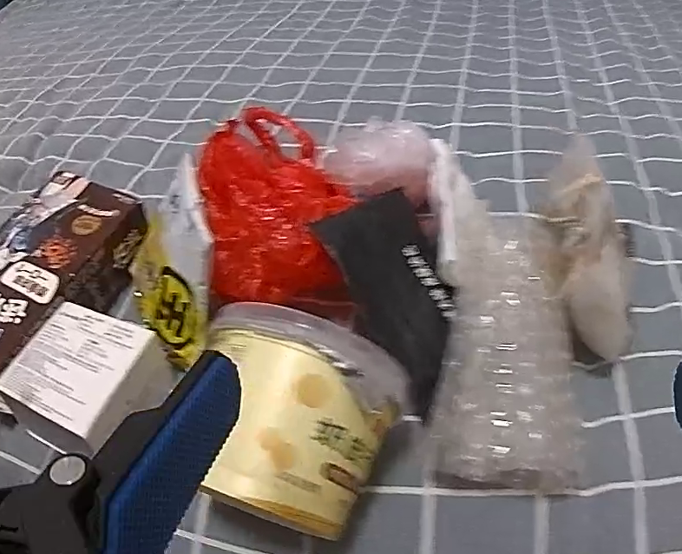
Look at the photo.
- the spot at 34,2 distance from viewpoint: 88.6 centimeters
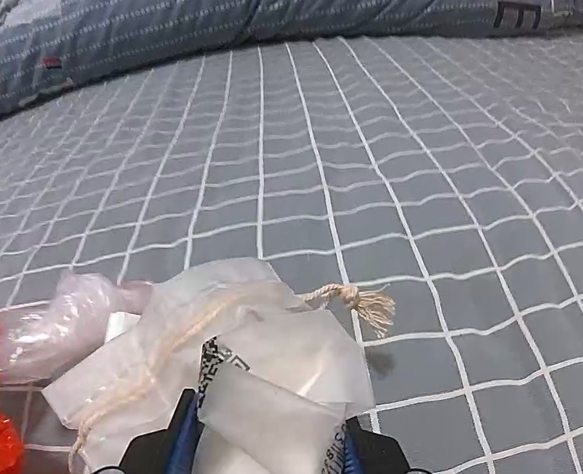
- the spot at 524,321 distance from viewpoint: 20.3 centimeters
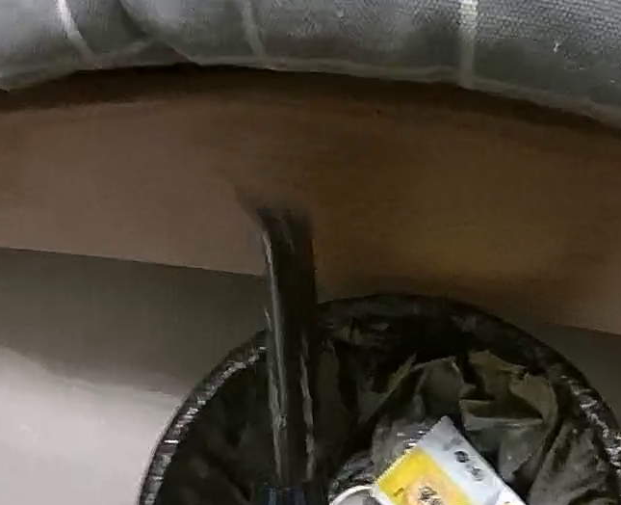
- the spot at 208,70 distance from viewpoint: 18.5 centimeters
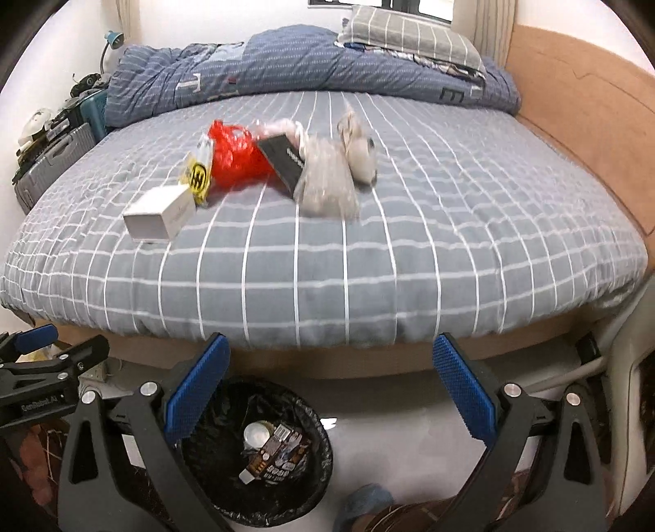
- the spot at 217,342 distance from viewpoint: 9.5 centimeters
